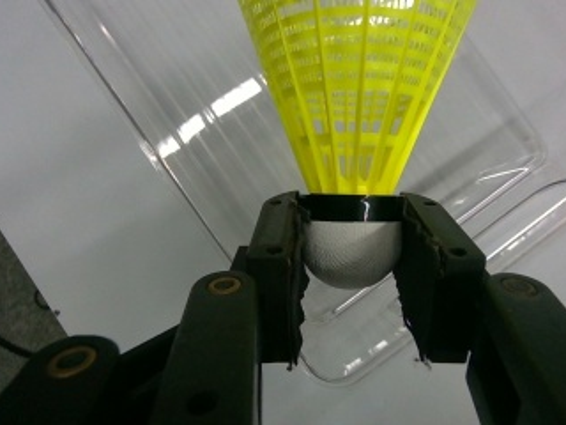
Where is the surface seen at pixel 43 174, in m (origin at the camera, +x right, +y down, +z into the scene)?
(-0.116, -0.019, 0.196)

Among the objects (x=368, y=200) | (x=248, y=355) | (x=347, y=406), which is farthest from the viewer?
(x=347, y=406)

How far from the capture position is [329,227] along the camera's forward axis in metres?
0.092

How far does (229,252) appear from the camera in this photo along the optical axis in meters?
0.192

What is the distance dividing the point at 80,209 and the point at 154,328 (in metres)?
0.068

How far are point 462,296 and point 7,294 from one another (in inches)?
36.32

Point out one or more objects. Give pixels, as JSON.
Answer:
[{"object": "shuttlecock", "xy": [363, 87]}]

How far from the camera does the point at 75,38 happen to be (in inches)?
7.80

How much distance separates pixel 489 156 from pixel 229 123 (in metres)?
0.135

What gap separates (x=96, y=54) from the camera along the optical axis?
0.198 meters

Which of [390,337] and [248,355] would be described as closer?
[248,355]

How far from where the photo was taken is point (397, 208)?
0.095 metres

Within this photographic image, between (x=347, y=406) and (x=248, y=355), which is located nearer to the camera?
(x=248, y=355)

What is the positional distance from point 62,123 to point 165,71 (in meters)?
0.056

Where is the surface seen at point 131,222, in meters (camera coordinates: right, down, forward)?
(-0.074, 0.005, 0.194)

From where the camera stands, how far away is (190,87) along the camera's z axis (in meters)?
0.196

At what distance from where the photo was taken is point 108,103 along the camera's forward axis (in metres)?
0.197

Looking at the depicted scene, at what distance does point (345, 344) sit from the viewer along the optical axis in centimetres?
18.9
